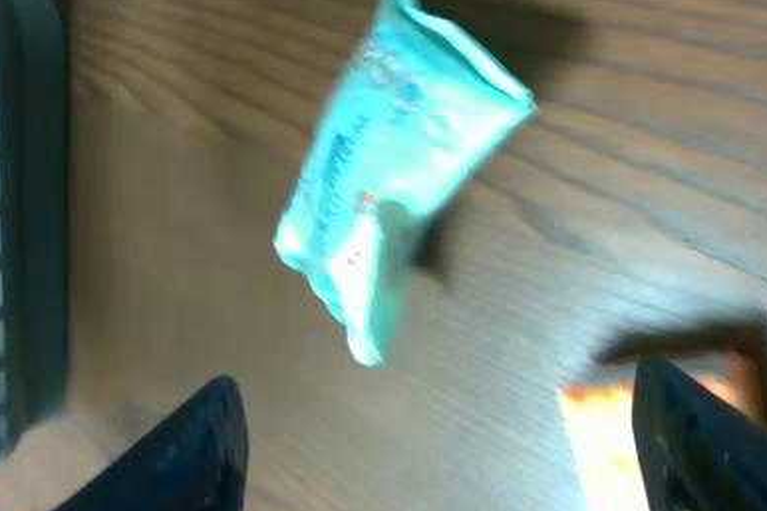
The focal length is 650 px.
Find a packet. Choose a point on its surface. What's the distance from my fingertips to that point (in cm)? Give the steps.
Where the fingertips would meet: pixel (420, 421), depth ≈ 9.5 cm
Packet: pixel (386, 156), depth ≈ 21.3 cm
Ahead = object depth − fingertip depth = 21.3 − 9.5 = 11.8 cm
Right of the fingertips ≈ -1.1 cm
Down from the fingertips ≈ -4.4 cm
Distance = √(ahead² + right² + down²) = √(11.8² + (-1.1)² + (-4.4)²) = 12.6 cm
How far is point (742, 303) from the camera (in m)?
0.192
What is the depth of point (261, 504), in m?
0.348
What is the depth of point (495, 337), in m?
0.245
